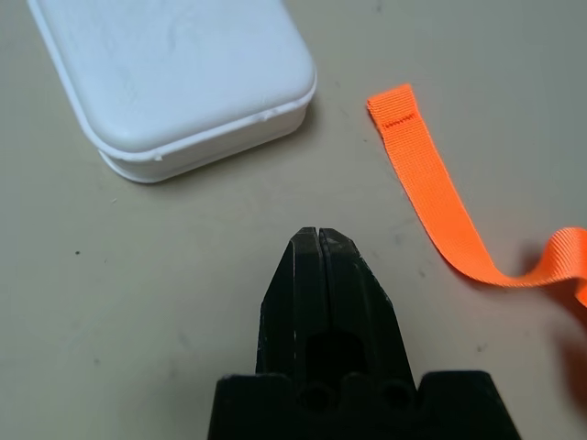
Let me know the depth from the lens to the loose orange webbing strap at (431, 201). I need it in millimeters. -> 159 millimeters
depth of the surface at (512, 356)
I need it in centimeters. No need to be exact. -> 15 centimeters
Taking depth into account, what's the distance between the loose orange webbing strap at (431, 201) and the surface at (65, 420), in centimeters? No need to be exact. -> 16 centimeters
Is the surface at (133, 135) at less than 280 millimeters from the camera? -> Yes
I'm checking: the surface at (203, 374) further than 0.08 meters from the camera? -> Yes
